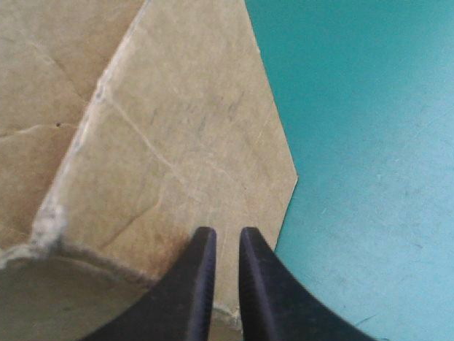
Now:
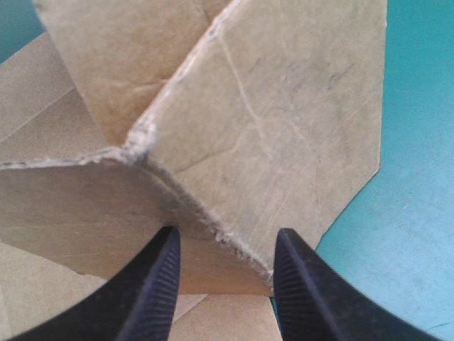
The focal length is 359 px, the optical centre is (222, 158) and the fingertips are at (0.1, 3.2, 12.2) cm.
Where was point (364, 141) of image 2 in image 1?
[277, 157]
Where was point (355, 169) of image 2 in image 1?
[279, 185]
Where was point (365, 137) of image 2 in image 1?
[276, 153]
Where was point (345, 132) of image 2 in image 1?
[258, 154]
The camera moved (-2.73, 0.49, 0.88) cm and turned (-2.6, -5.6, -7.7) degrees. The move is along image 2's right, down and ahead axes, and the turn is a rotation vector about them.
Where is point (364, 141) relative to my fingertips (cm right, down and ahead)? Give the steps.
Same point in image 1: (277, 157)
Lens distortion: small
With the camera's turn undone = (277, 157) rotated by (2.6, 5.6, 7.7) degrees = (314, 150)
Shift in x = 314 - 364 = -50 px
Pixels from centre = 314 - 222 = 92 px
Depth = (focal length * move right - pixels from centre * move ahead) / shift = (359 * (-2.73) - 92 * 0.88) / (-50) = (-980.07 - 80.96) / (-50) = -1061.03 / (-50) = 21.2 cm
Right of the camera = (x - centre x) * depth / focal length = (364 - 222) * 21.2 / 359 = 8.4 cm
Down from the camera = (y - centre y) * depth / focal length = (141 - 158) * 21.2 / 359 = -1.0 cm
From the fingertips = (right, down, depth) - fingertips = (8.4, -1.0, 21.2) - (0.1, 3.2, 12.2) = (8.3, -4.2, 9.0) cm
If I closed now, would that point be between the fingertips? no
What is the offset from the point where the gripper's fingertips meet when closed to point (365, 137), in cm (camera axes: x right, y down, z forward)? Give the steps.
Same point in image 1: (276, 153)
Lens distortion: small
With the camera's turn undone = (276, 153) rotated by (2.6, 5.6, 7.7) degrees = (314, 146)
Shift in x = 314 - 365 = -51 px
Pixels from centre = 314 - 222 = 92 px
Depth = (focal length * move right - pixels from centre * move ahead) / shift = (359 * (-2.73) - 92 * 0.88) / (-51) = (-980.07 - 80.96) / (-51) = -1061.03 / (-51) = 20.8 cm
Right of the camera = (x - centre x) * depth / focal length = (365 - 222) * 20.8 / 359 = 8.3 cm
Down from the camera = (y - centre y) * depth / focal length = (137 - 158) * 20.8 / 359 = -1.2 cm
From the fingertips = (right, down, depth) - fingertips = (8.3, -1.2, 20.8) - (0.1, 3.2, 12.2) = (8.2, -4.4, 8.6) cm
If I closed now, would that point be between the fingertips? no
